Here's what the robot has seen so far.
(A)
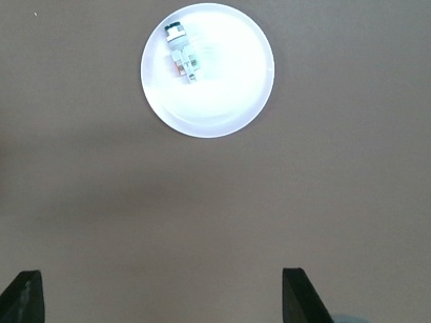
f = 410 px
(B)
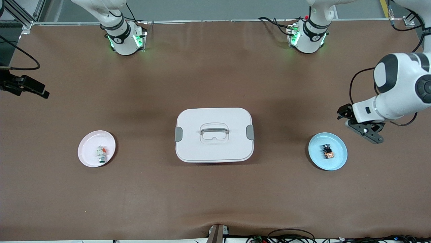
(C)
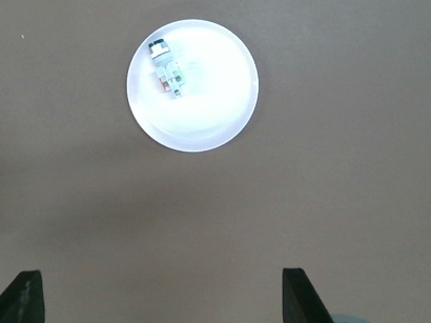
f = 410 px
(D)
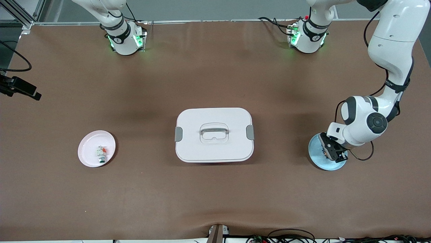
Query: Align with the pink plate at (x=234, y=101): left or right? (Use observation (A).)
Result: right
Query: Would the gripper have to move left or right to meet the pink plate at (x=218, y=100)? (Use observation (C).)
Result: right
